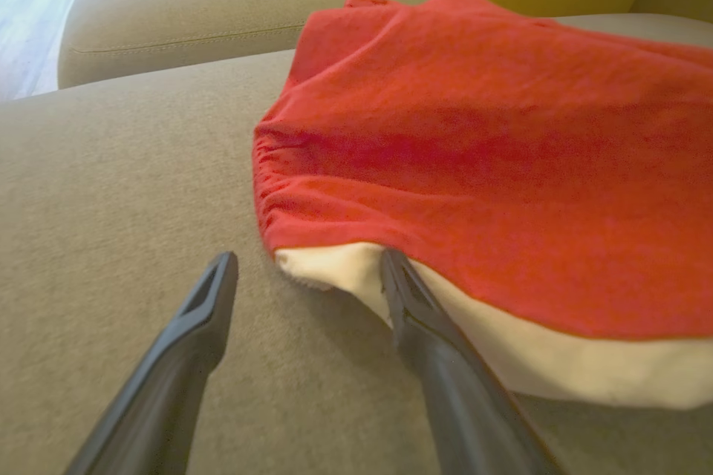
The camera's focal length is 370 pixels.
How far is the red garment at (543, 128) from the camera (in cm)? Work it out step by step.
Real size: about 8.8 cm
Edges: (501, 308), (567, 27)
Size in the image = sqrt((567 - 501)^2 + (308 - 27)^2) = 289 px
Depth = focal length * real size / size in the image = 370 * 8.8 / 289 = 11.3 cm
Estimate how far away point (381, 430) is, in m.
0.11
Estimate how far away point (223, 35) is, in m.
0.48
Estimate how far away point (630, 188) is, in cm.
11.2
